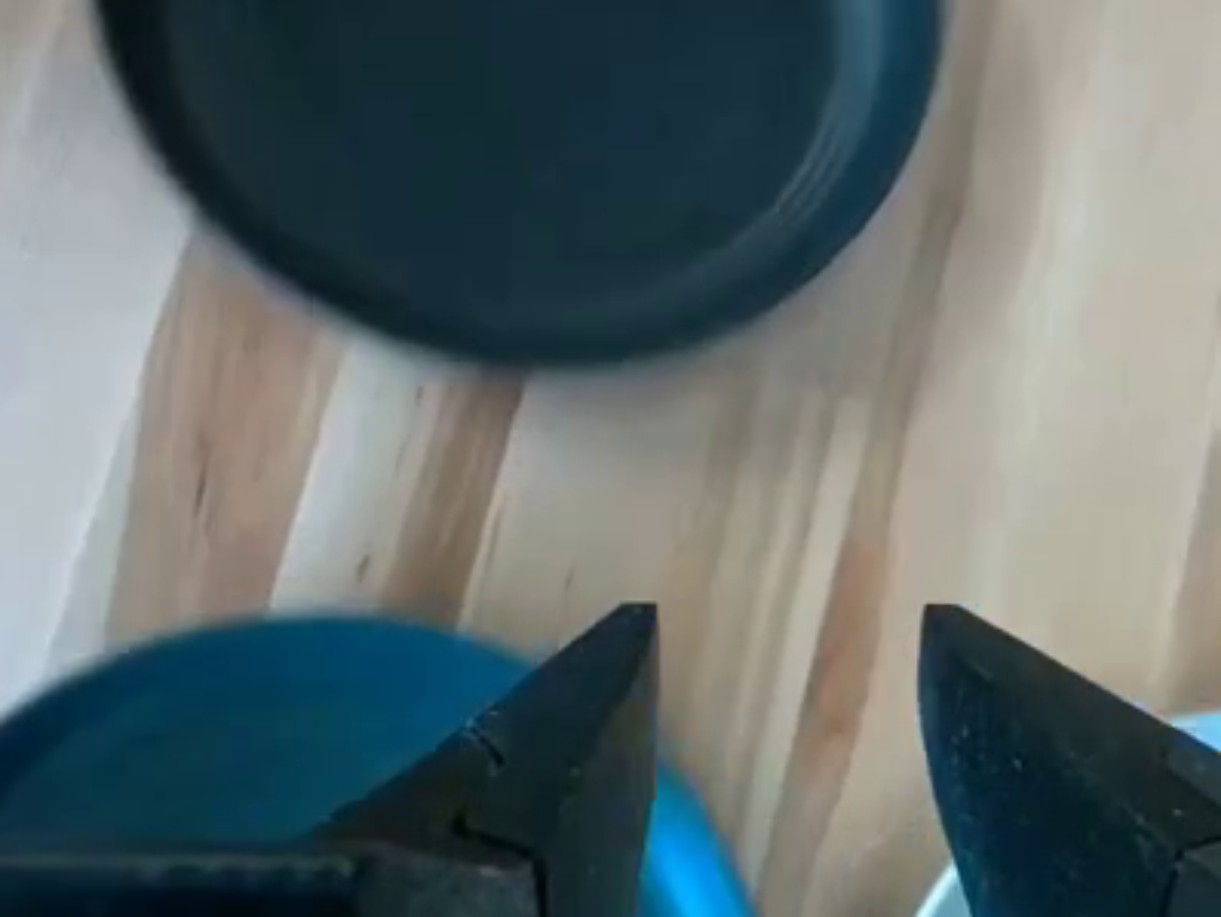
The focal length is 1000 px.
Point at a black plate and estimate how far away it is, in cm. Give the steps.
Pixel: (538, 127)
Endpoints: (151, 139), (912, 139)
Size in pixels = 912 − 151 = 761 px
True size ≈ 17.5 cm
Distance from the camera = focal length × true size / size in pixels = 1000 × 17.5 / 761 = 23.0 cm
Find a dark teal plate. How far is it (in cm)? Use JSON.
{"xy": [204, 743], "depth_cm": 21.9}
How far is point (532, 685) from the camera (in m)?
0.081
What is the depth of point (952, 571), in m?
0.260
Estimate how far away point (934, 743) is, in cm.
9.9
